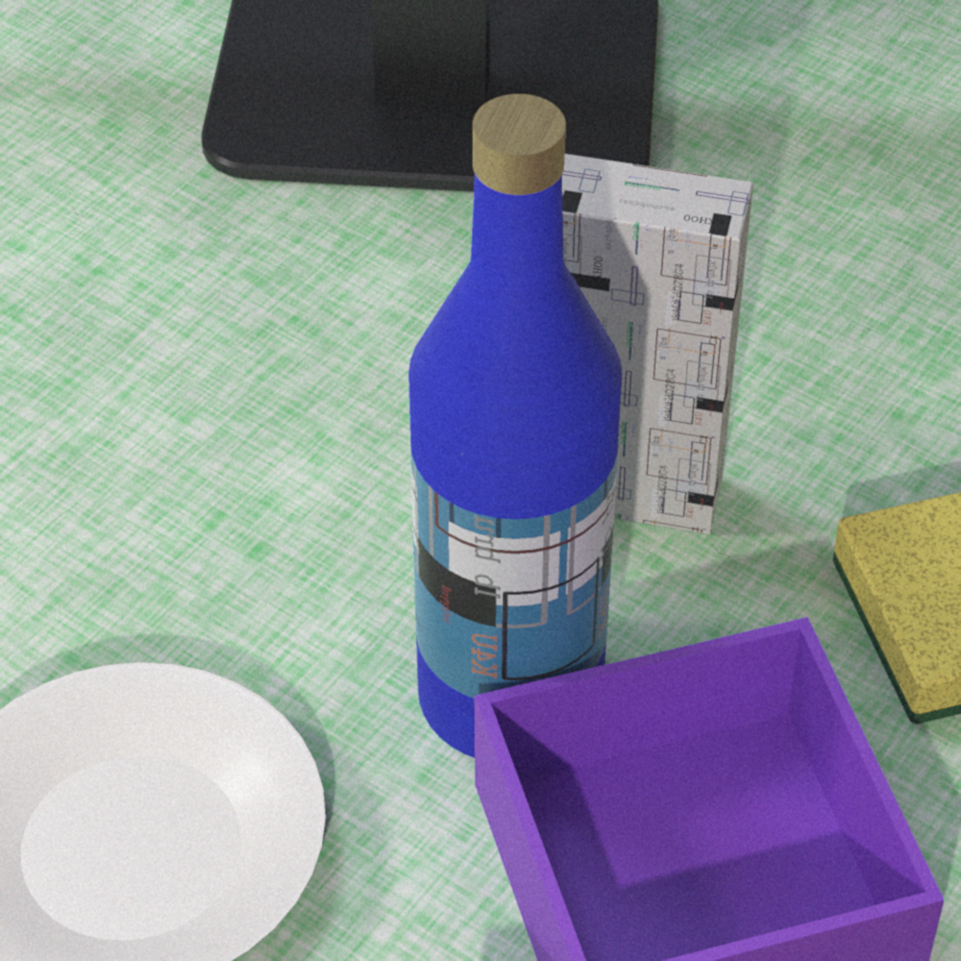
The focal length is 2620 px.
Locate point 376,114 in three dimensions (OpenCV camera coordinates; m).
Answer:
(-0.051, -0.180, 1.289)

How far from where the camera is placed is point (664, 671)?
1.008 m

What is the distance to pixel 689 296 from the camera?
1.020m

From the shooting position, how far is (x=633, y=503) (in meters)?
1.117

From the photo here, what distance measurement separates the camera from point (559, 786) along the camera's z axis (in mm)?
1032

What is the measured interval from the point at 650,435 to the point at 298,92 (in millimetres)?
321

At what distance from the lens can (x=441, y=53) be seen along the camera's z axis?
1271 mm

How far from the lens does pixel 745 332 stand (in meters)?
1.203

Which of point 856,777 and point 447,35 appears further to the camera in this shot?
point 447,35

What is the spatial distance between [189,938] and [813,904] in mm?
236

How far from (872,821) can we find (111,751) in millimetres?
300

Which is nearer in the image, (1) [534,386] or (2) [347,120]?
(1) [534,386]

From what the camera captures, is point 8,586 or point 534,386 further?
point 8,586

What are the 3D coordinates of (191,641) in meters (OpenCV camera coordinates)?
(-0.120, 0.067, 1.084)

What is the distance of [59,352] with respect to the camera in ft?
3.920

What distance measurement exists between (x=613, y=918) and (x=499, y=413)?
0.216 meters

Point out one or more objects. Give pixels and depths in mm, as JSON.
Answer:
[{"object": "plate", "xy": [150, 817], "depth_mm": 1021}]

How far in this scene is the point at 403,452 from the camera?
3.786 ft
